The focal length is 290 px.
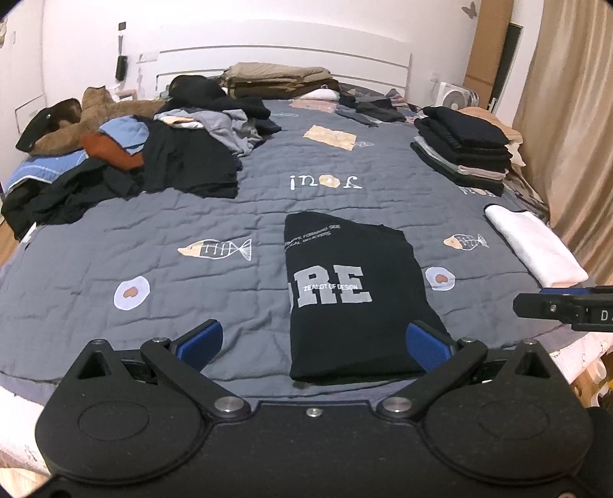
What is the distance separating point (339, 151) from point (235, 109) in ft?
1.250

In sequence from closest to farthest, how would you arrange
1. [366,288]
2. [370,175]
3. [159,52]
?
[366,288]
[370,175]
[159,52]

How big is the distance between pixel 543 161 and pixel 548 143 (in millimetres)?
120

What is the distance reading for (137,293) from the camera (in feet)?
1.318

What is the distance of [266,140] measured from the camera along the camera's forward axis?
947mm

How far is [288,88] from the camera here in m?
1.417

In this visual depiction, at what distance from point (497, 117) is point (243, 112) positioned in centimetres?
178.2

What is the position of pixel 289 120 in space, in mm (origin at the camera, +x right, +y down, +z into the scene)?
(-107, -574, 1144)

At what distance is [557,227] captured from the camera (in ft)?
3.902

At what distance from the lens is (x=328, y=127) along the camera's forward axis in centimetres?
113.5

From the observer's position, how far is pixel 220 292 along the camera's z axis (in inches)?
17.15

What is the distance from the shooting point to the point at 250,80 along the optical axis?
1339 millimetres

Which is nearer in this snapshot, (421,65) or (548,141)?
(548,141)

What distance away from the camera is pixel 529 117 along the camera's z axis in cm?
127.4

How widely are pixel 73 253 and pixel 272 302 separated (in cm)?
43.9

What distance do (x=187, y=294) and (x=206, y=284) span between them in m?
0.036

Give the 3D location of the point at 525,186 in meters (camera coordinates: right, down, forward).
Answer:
(1.313, -0.416, 1.393)

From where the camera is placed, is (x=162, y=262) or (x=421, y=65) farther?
(x=421, y=65)

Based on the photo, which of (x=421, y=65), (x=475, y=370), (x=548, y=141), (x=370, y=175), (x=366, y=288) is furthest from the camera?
(x=421, y=65)

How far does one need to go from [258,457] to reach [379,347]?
0.355 metres

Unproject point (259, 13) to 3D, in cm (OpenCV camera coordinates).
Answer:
(-35.3, -155.1, 134.3)

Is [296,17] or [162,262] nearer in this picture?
[162,262]

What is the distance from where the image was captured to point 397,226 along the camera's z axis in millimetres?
645
